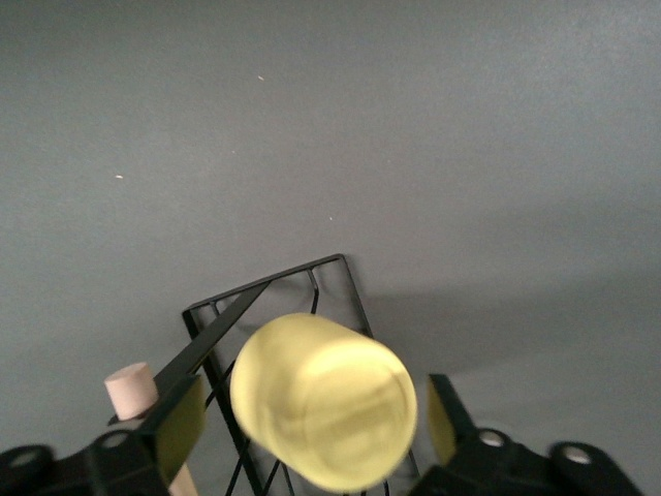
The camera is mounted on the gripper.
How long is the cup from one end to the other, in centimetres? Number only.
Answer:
8.0
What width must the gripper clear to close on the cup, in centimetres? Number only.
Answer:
5.5
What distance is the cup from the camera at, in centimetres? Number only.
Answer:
13.8
